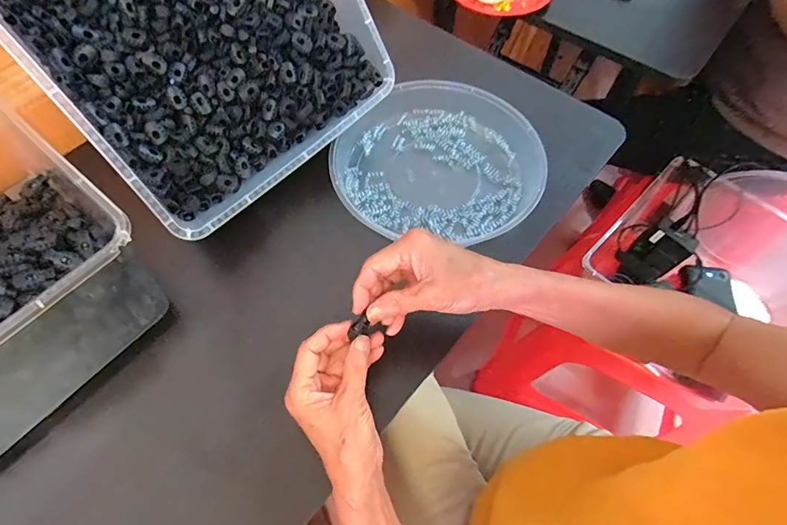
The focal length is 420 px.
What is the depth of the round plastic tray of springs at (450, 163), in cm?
48.1
